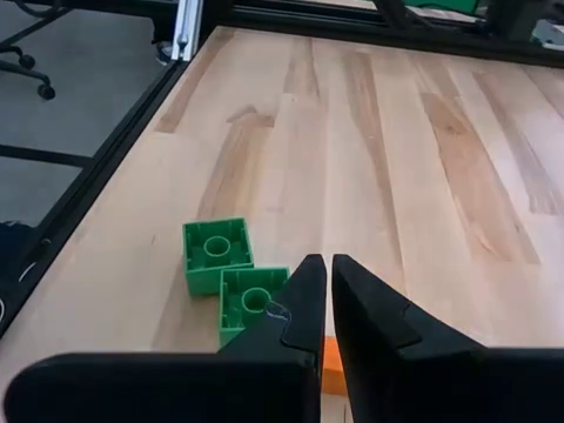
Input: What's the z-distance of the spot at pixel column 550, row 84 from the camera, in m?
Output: 0.420 m.
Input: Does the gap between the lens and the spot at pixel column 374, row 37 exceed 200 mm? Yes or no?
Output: Yes.
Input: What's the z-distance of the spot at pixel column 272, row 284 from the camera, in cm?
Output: 17.9 cm.
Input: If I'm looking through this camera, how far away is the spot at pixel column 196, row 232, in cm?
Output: 20.0 cm.
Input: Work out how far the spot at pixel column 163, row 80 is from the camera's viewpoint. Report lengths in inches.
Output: 14.0 in.
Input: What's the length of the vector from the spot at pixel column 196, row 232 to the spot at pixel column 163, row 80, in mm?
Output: 213 mm.
